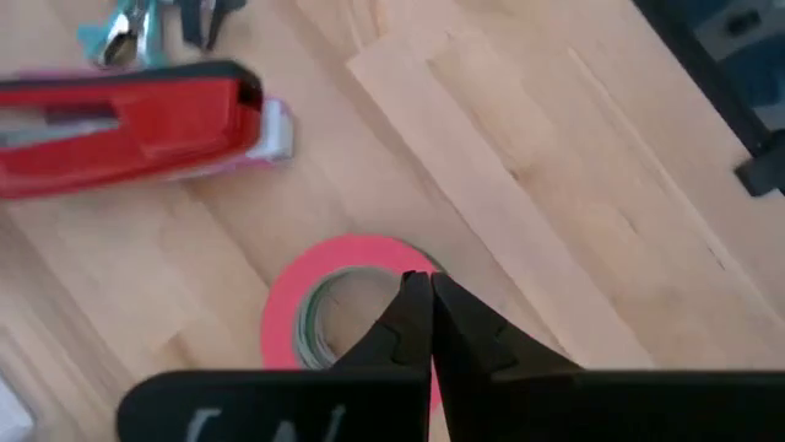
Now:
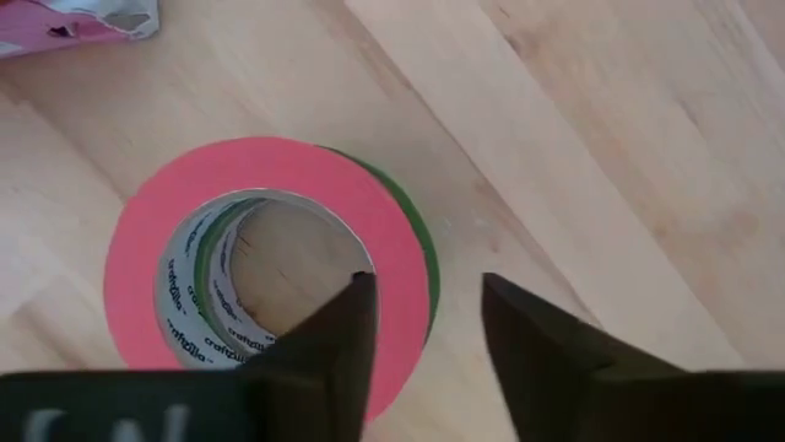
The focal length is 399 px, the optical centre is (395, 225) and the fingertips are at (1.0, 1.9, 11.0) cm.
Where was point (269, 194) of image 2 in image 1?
[354, 269]
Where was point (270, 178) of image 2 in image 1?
[359, 259]
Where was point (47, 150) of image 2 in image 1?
[210, 235]
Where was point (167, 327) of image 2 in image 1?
[297, 352]
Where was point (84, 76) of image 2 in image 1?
[238, 187]
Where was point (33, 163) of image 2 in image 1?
[200, 243]
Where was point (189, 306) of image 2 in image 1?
[304, 342]
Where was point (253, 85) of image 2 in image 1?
[346, 194]
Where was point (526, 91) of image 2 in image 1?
[523, 205]
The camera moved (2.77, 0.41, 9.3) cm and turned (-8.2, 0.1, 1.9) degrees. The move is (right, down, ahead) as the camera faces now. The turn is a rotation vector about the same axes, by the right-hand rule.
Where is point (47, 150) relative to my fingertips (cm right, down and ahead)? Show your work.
In image 1: (210, 235)
Lens distortion: small
With the camera's turn undone = (210, 235) rotated by (8.2, -0.1, -1.9) degrees = (208, 184)
Parallax in x = 208 − 47 = 161 px
Pixels from centre = 208 − 395 = -187 px
Depth = (focal length × move right − pixels from centre × move ahead) / parallax = (399 × 2.77 − (-187) × 9.3) / 161 = (1105.23 − (-1739.1)) / 161 = 2844.33 / 161 = 17.7 cm
Right of the camera ≈ -15.7 cm
Down from the camera ≈ -3.4 cm
From the fingertips = (right, down, depth) − fingertips = (-15.7, -3.4, 17.7) − (1.0, 1.9, 11.0) = (-16.7, -5.3, 6.7) cm
Would closing now pinch that exact spot? no
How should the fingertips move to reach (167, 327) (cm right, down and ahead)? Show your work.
In image 1: (297, 352)
Lens distortion: small
With the camera's turn undone = (297, 352) rotated by (8.2, -0.1, -1.9) degrees = (303, 295)
Parallax in x = 303 − 167 = 136 px
Pixels from centre = 303 − 395 = -92 px
Depth = (focal length × move right − pixels from centre × move ahead) / parallax = (399 × 2.77 − (-92) × 9.3) / 136 = (1105.23 − (-855.6)) / 136 = 1960.83 / 136 = 14.4 cm
Right of the camera = (x − centre x) × depth / focal length = (167 − 395) × 14.4 / 399 = -8.2 cm
Down from the camera = (y − centre y) × depth / focal length = (327 − 225) × 14.4 / 399 = 3.7 cm
From the fingertips = (right, down, depth) − fingertips = (-8.2, 3.7, 14.4) − (1.0, 1.9, 11.0) = (-9.2, 1.8, 3.4) cm
Would closing now pinch that exact spot? no
